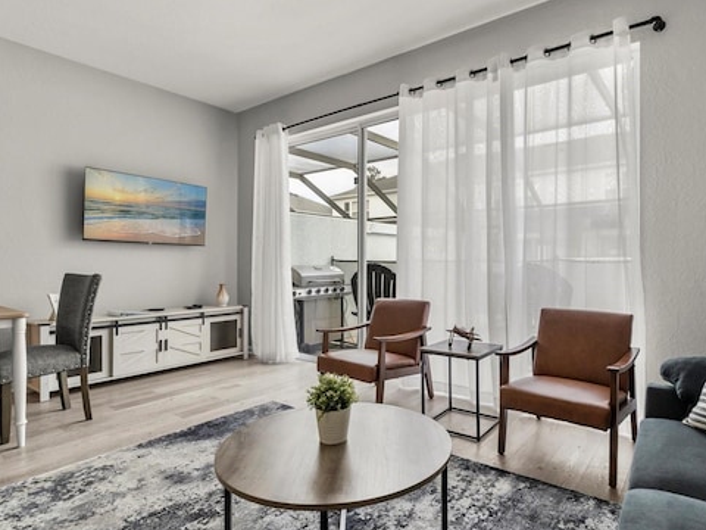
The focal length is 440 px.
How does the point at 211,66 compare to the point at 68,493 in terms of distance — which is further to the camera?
the point at 211,66

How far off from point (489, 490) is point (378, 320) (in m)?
1.60

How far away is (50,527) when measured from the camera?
6.08 ft

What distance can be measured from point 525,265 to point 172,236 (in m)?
3.56

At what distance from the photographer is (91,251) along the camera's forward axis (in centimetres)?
432

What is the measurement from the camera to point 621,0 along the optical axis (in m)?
2.56

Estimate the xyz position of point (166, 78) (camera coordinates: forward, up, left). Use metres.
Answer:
(4.48, 1.79, 1.77)

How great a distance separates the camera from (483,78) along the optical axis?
10.2ft

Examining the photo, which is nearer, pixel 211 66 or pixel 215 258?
pixel 211 66

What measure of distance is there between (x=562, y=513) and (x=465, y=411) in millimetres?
1296

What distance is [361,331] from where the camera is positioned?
4.16 metres

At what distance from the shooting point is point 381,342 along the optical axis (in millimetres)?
2782

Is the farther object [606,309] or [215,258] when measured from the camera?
[215,258]

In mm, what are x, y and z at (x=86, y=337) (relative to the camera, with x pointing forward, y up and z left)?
(3140, -485, 1755)

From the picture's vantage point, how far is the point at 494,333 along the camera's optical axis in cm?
300

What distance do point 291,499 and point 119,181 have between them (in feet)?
13.1

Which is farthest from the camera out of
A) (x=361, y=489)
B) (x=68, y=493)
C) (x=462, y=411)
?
(x=462, y=411)

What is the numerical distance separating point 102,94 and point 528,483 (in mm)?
4678

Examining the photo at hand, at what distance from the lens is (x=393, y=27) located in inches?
131

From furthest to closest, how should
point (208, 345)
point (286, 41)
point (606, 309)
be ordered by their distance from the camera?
point (208, 345) → point (286, 41) → point (606, 309)

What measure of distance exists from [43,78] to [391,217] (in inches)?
124

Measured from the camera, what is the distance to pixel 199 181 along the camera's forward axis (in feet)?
16.7

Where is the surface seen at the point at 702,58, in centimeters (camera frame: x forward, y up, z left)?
(225, 114, -193)
